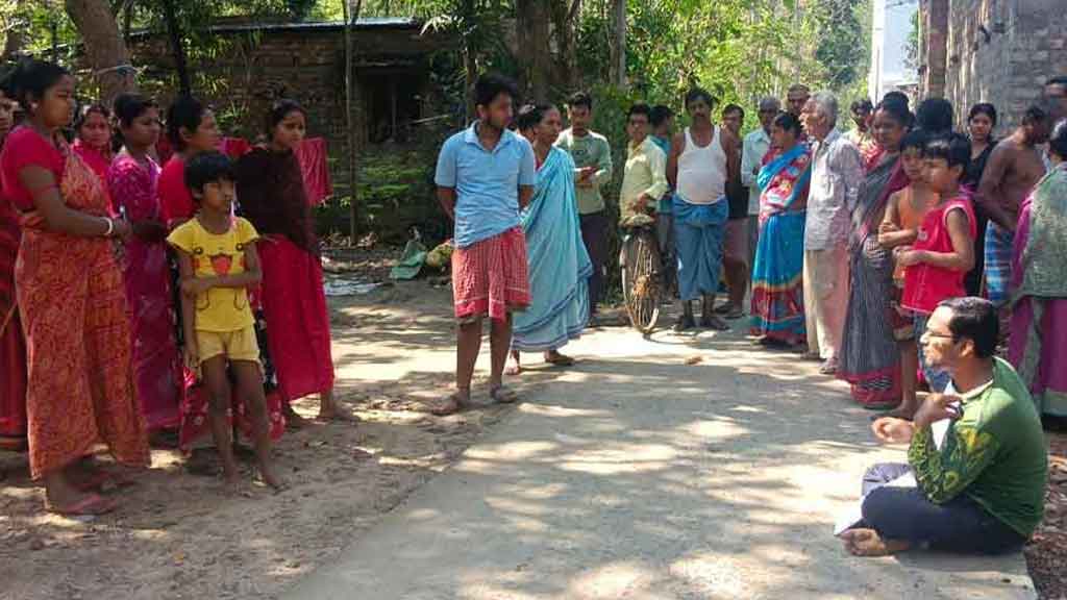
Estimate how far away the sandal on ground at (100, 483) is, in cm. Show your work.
Edge pixels: (74, 484), (134, 478)
Actual size ~ 25.7 cm
Size in the image = sqrt((134 - 74)**2 + (484 - 478)**2) = 60 px
Focal length ~ 1050 px
Distance = focal length * actual size / size in the image = 1050 * 25.7 / 60 = 449.8 cm
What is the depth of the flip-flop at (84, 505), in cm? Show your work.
Edge pixels: (47, 507), (115, 504)
Actual size ~ 27.3 cm
Size in the image = sqrt((115 - 47)**2 + (507 - 504)**2) = 68 px
Distance = focal length * actual size / size in the image = 1050 * 27.3 / 68 = 421.5 cm
